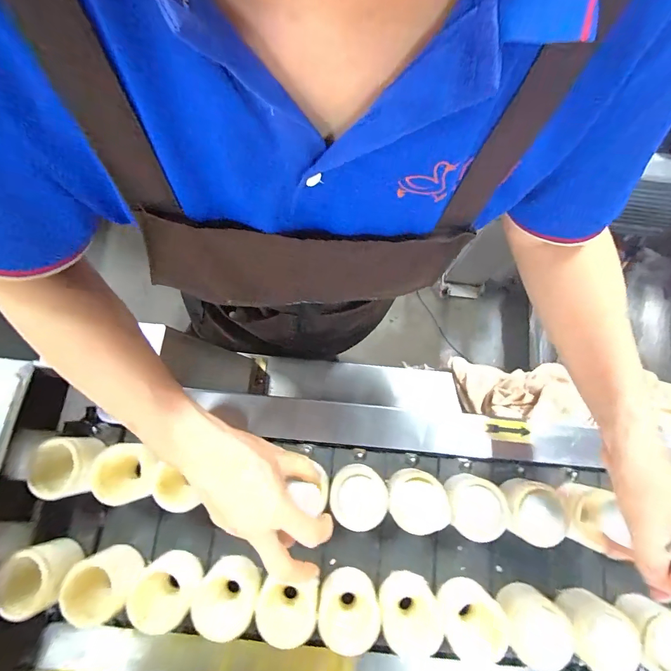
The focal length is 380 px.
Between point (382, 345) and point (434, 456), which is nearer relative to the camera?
point (434, 456)

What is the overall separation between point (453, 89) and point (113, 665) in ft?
1.923

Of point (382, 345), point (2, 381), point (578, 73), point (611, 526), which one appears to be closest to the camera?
point (578, 73)

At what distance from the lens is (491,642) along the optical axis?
39.5 centimetres

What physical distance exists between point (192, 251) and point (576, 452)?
59.1 cm

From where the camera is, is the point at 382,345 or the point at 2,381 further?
the point at 382,345

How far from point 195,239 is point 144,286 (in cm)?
46.0

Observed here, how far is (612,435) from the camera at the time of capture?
341 mm

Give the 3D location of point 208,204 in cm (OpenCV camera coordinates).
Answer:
(-7.6, -7.8, 22.4)

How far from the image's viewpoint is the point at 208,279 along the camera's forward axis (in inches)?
12.13

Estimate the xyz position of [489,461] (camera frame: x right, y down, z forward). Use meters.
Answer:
(0.189, 0.154, 0.460)

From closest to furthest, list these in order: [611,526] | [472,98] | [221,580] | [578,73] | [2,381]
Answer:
[472,98] < [578,73] < [611,526] < [221,580] < [2,381]

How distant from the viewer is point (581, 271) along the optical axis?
0.363m

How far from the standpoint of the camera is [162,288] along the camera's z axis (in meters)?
0.680

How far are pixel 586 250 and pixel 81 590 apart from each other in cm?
59.0

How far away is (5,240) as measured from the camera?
0.248 metres

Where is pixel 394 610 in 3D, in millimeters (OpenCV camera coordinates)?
(64, 298, 408)

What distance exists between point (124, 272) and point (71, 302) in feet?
1.191

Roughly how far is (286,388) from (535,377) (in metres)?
0.478

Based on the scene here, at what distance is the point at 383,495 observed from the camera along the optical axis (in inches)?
15.78

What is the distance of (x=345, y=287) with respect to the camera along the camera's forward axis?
0.333 m

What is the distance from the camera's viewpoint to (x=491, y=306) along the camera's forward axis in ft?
4.938

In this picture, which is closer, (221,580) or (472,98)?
(472,98)
